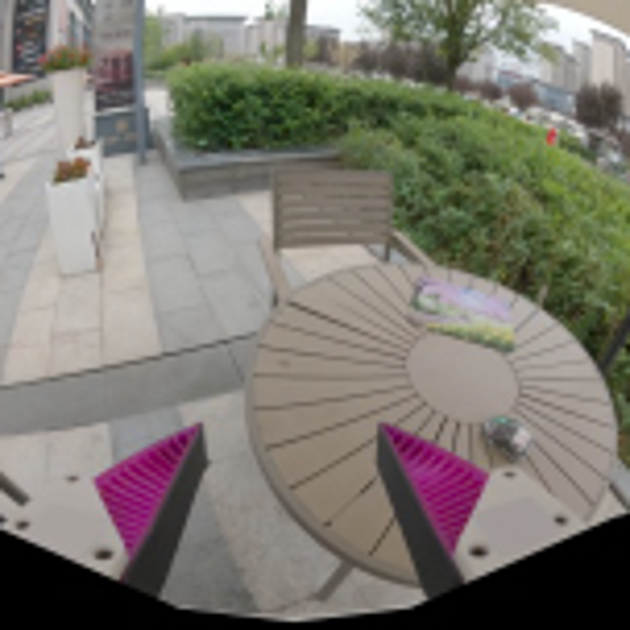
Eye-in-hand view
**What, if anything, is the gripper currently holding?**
Nothing; it is empty.

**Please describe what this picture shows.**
The picture shows an outdoor paved seating area with a round slatted table and a chair beside green hedges, viewed from above a gripper with two magenta-lined fingers.

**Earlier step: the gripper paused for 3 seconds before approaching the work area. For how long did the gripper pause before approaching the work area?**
The gripper paused for 3 seconds.

**What depth does the camera see point 147,366 at? (in m) Answer in a sentence.**
The depth is 1.6 m.

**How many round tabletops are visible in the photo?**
There is one round tabletop.

**Let me know the depth of the pale planter near 72,213. (in m) Tell me briefly.**
Estimated at 1.9 m.

**Compare the depth of the slatted chair near 337,213 and point 225,230; which is closer to the camera? Answer in a sentence.**
The slatted chair near 337,213 sits closer.

